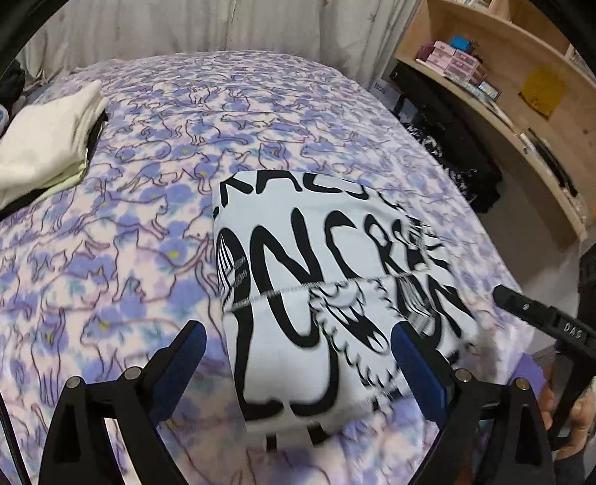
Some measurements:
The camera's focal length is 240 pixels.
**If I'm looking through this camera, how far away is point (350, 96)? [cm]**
73.0 centimeters

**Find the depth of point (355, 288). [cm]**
22.7 centimeters

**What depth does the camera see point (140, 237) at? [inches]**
10.5 inches

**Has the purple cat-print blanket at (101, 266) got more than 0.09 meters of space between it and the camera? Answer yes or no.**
Yes

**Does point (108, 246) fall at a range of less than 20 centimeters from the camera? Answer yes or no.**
No

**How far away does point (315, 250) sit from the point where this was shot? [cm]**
24.0 centimeters

